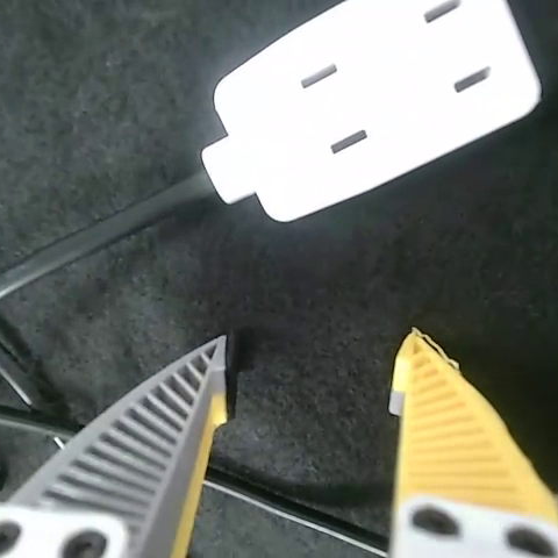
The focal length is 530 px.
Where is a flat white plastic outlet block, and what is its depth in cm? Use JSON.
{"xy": [373, 93], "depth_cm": 9.1}
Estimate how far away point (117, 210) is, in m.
0.112
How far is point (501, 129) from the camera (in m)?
0.106
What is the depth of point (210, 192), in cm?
11.0
